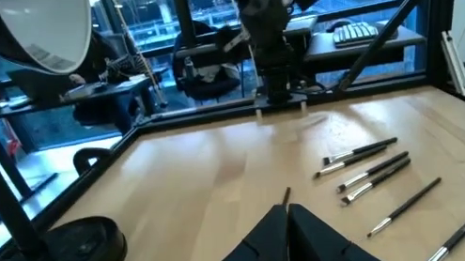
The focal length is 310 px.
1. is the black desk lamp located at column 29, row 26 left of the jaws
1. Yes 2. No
1
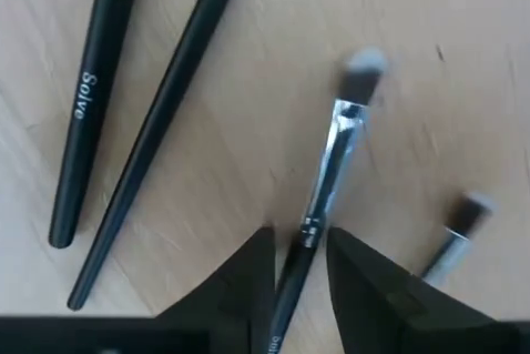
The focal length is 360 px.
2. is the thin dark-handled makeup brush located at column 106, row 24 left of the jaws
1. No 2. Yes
2
